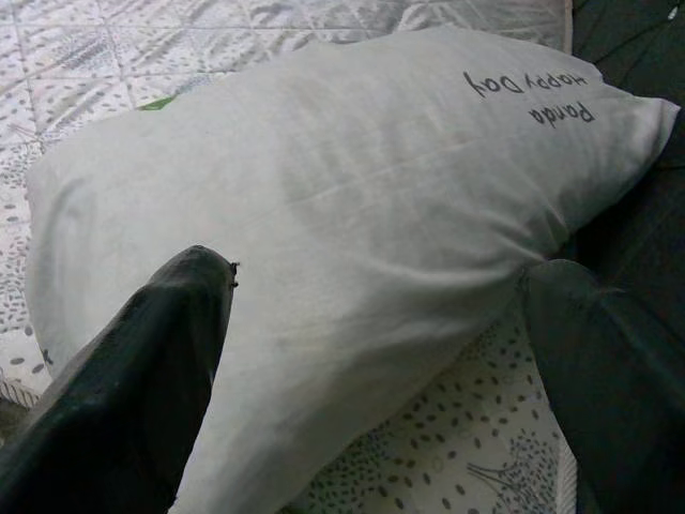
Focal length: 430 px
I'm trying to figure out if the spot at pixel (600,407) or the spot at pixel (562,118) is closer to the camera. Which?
spot at pixel (600,407)
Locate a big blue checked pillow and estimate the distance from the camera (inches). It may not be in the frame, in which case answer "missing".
missing
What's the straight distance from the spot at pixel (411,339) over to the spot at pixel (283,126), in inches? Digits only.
6.5
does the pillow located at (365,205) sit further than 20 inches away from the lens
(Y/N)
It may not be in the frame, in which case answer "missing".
N.
